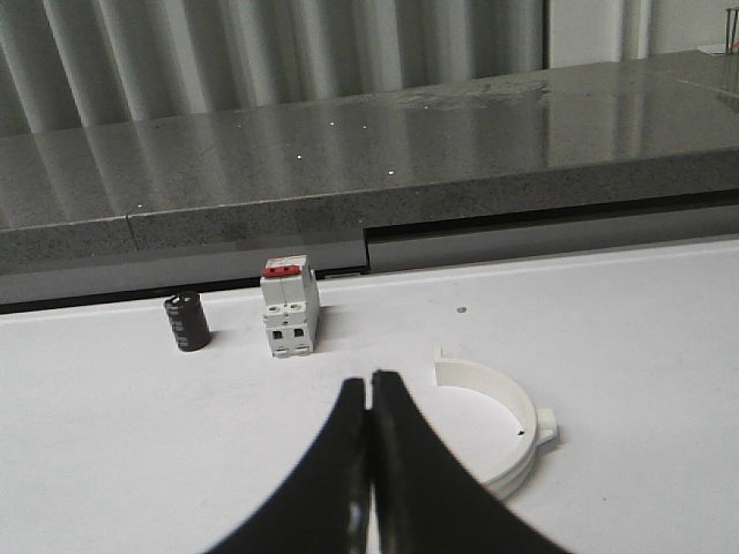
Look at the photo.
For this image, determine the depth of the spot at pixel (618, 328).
Its depth is about 46 centimetres.

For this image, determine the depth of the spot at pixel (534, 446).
Its depth is about 34 centimetres.

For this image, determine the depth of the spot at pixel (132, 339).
Its depth is about 54 centimetres.

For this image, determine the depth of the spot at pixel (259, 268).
Its depth is about 60 centimetres.

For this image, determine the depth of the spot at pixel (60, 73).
Its depth is about 111 centimetres.

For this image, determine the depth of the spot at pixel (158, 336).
Its depth is about 54 centimetres.

